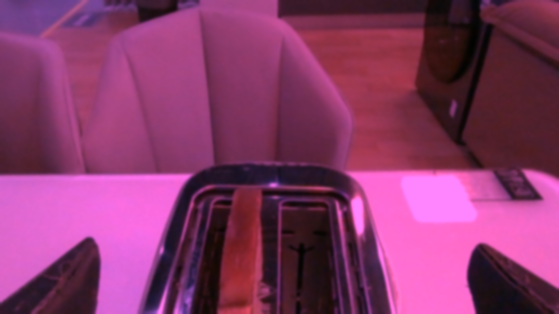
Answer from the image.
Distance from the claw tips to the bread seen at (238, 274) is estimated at 0.149m.
